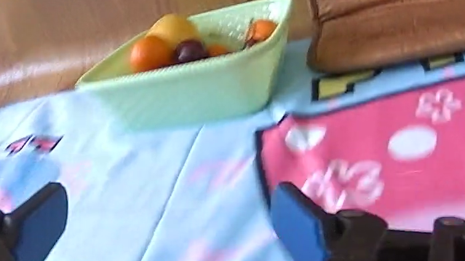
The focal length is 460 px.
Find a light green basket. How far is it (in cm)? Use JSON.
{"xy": [227, 86], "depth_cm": 32.5}
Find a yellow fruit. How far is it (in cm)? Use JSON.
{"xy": [173, 27], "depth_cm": 43.7}
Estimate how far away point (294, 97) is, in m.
0.334
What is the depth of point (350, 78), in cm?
33.1
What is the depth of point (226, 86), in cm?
32.6
